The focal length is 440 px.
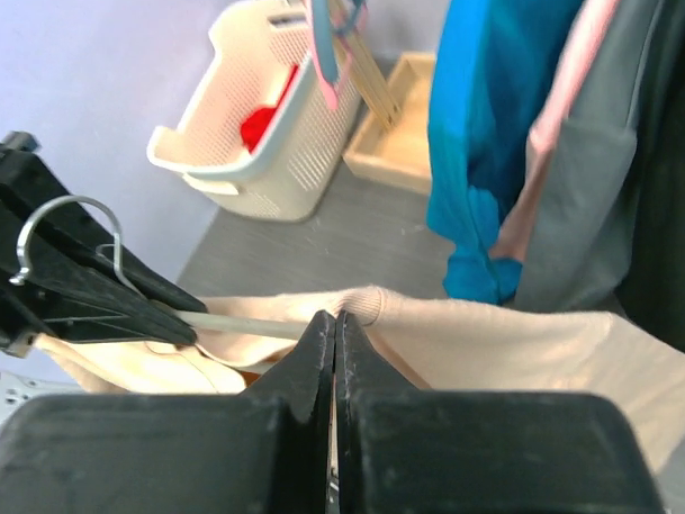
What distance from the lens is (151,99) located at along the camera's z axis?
805 mm

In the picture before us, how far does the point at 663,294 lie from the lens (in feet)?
0.965

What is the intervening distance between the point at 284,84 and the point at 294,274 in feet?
1.482

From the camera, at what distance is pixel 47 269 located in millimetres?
209

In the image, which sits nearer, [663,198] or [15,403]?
[663,198]

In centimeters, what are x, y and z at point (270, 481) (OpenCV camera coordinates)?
(-0.6, 1.9, 3.6)

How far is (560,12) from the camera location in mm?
302

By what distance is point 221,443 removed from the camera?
32 millimetres

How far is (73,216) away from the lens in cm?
22.3

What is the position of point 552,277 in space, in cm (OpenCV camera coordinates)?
(14.2, 1.4, 29.6)

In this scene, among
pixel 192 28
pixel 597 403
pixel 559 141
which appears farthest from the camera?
pixel 192 28

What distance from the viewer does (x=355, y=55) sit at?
0.667 meters

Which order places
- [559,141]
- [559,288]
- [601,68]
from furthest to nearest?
[559,288], [559,141], [601,68]

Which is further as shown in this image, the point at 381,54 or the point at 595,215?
the point at 381,54

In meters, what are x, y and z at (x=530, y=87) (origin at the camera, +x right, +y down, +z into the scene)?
(0.137, -0.124, 0.324)

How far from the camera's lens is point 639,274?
31.9 centimetres

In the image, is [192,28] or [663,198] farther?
[192,28]

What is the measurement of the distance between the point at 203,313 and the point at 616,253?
0.301 meters

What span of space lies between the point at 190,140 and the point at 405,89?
413mm

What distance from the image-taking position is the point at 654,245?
272mm

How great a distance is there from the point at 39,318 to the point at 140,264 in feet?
0.191

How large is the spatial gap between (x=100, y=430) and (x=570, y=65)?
0.935 ft

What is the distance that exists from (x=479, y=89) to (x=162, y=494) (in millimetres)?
287
